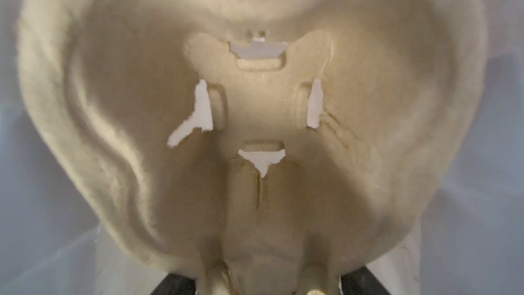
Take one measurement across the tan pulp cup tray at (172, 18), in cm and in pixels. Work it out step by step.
Actual size ~ 11.2 cm
Edges: (40, 133), (465, 133)
Size in pixels = 465 - 40 = 425 px
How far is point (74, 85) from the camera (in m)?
0.05
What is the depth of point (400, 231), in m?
0.07
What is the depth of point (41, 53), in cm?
4.9
